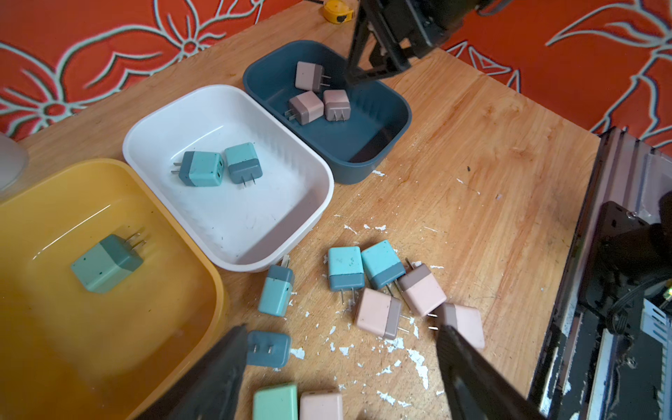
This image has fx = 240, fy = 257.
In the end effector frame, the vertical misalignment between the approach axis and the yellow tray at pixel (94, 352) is 14.7 centimetres down.
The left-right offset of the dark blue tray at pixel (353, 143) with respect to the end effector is 2.3 centimetres to the right.
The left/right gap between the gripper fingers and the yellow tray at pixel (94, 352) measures 25.0 centimetres to the left.
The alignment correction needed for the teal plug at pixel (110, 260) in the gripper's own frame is 24.6 centimetres to the left and 7.7 centimetres down.
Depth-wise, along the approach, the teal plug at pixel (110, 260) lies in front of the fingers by 13.7 centimetres.
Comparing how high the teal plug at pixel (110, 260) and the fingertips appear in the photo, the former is higher.
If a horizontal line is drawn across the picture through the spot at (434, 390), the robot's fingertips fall above it.
